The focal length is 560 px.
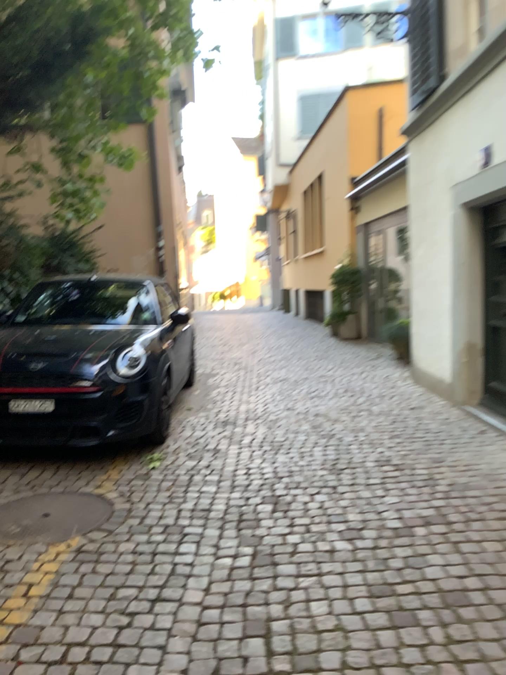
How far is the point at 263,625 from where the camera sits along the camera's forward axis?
214cm

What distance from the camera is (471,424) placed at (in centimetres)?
457

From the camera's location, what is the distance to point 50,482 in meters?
3.63

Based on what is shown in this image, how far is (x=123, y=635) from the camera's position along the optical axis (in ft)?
6.91

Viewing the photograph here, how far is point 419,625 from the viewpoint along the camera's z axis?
2074mm

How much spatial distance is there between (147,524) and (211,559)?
1.69 feet

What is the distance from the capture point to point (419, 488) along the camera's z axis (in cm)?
333

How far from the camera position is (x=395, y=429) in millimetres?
4543

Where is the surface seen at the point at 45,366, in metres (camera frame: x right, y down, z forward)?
(-1.56, 0.27, 4.21)

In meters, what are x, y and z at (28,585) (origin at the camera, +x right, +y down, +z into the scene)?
(-0.97, 1.11, 2.42)

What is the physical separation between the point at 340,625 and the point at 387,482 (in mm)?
1440

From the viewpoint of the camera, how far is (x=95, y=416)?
4098mm

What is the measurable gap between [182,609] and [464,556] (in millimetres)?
1269

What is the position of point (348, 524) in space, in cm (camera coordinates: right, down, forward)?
(50, 102, 291)

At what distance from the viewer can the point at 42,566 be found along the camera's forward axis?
2570 millimetres

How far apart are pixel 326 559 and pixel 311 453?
1.53m
